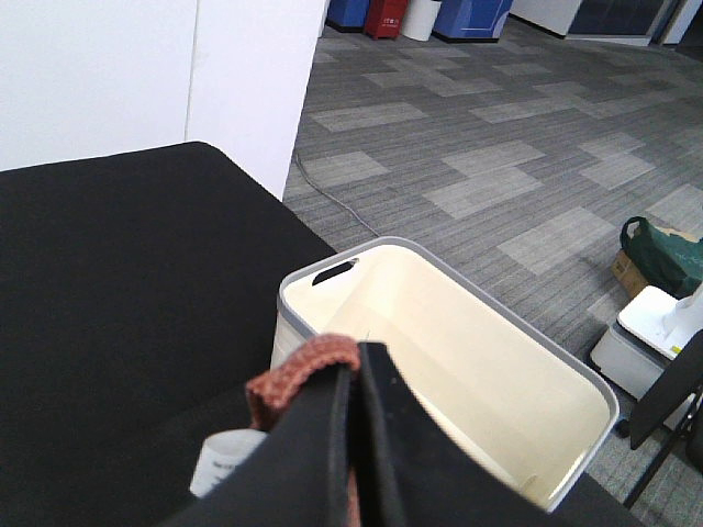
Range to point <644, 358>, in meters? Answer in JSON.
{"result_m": 1.95}
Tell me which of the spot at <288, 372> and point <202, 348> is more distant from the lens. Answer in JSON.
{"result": "point <202, 348>"}
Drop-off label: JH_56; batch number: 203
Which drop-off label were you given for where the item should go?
JH_56
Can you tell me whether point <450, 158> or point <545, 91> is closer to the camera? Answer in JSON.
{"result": "point <450, 158>"}
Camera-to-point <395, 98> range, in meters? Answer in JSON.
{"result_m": 3.89}
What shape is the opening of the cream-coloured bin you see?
It is a rectangle with rounded corners.
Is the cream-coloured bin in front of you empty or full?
It looks empty
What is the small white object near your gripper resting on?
The black surface
